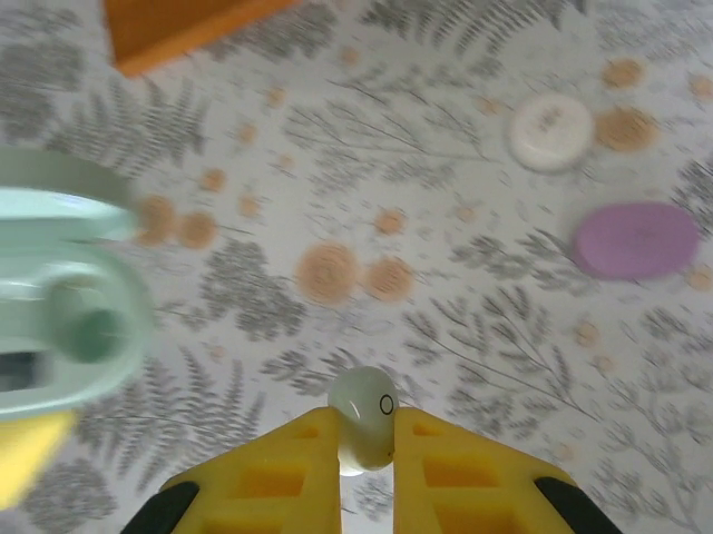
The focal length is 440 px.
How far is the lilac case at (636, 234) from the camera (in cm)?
24.4
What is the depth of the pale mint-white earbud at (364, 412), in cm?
9.1
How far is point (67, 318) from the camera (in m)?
0.10
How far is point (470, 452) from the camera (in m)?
0.07
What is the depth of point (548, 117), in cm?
25.7
